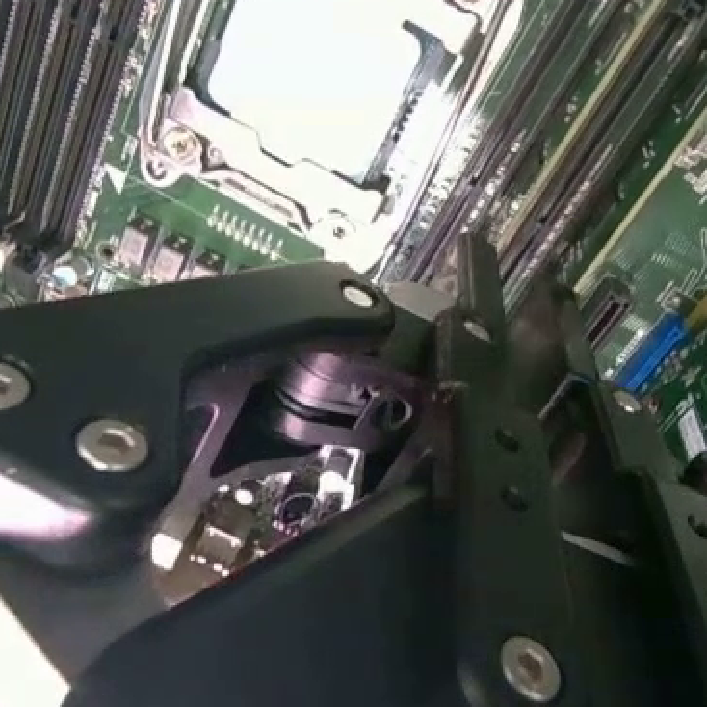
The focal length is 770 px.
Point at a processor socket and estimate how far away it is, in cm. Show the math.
Pixel: (334, 27)
Edges: (163, 22), (475, 102)
Apparent size = sqrt((475 - 163)**2 + (102 - 22)**2) = 322 px
True size ~ 7.8 cm
Depth = focal length * true size / apparent size = 770 * 7.8 / 322 = 18.7 cm
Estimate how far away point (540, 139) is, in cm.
18.9
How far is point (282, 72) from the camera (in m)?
0.183
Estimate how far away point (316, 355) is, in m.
0.108
